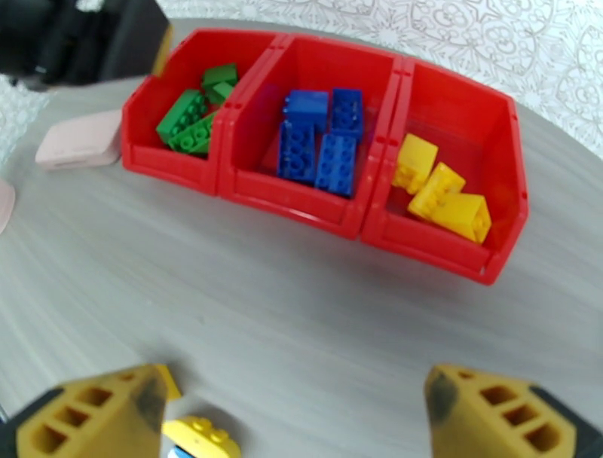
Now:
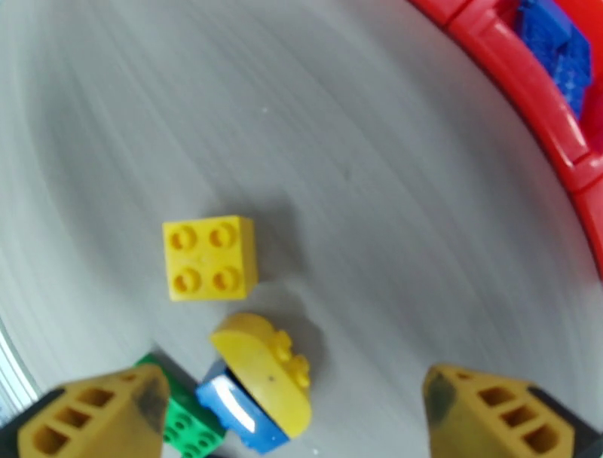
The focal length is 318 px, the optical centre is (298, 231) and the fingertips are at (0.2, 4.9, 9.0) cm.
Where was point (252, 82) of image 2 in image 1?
[137, 289]
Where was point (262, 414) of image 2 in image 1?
out of view
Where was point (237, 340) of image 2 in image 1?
[171, 425]
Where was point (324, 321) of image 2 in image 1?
[238, 412]
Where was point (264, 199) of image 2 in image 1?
[166, 351]
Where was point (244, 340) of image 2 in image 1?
[174, 424]
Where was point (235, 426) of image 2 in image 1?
out of view
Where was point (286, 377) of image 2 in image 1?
[204, 438]
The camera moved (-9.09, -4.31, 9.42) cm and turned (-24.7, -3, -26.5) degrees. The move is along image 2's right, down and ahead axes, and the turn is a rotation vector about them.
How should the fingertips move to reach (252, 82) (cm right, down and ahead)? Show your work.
Same point in image 1: (137, 289)
Lens distortion: too large to triangulate
Estimated depth: about 15.4 cm
Right of the camera: about -2.5 cm
Down from the camera: about -7.9 cm
From the fingertips = (right, down, depth) - fingertips = (-2.5, -7.9, 15.4) - (0.2, 4.9, 9.0) = (-2.7, -12.8, 6.4) cm
Would closing now pinch that exact spot? no
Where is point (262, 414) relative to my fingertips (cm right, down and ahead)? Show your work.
Same point in image 1: out of view, so can't triangulate
Estimated depth: about 12.4 cm
Right of the camera: about -1.6 cm
Down from the camera: about 8.3 cm
From the fingertips = (right, down, depth) - fingertips = (-1.6, 8.3, 12.4) - (0.2, 4.9, 9.0) = (-1.8, 3.4, 3.4) cm
Would closing now pinch that exact spot? no
